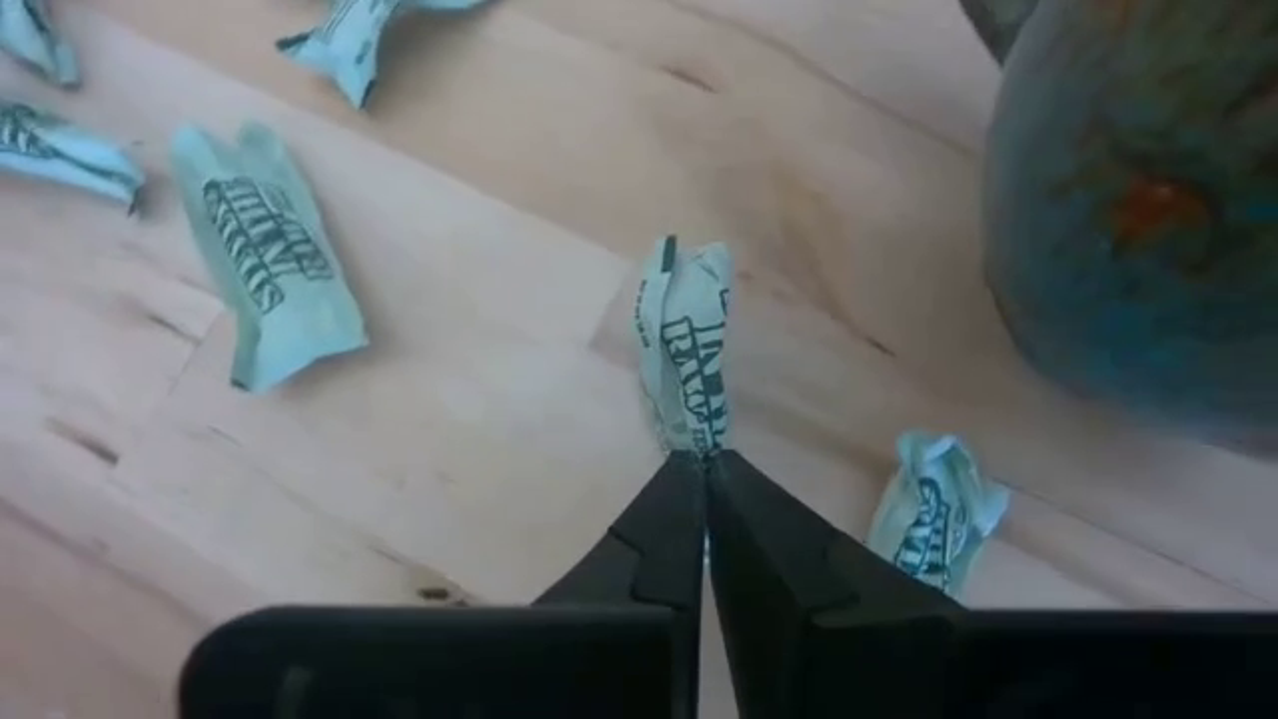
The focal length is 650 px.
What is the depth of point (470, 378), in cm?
12.6
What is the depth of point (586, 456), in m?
0.121
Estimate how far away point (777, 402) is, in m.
0.123
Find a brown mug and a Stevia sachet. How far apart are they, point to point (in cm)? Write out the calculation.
Brown mug: pixel (1149, 202), depth ≈ 6.6 cm
Stevia sachet: pixel (685, 370), depth ≈ 12.0 cm
Offset across the image ≈ 4.7 cm
Depth offset = 12.0 − 6.6 = 5.4 cm
Straight-line distance = √(offset across the image² + depth offset²) = √(4.7² + 5.4²) = 7.2 cm
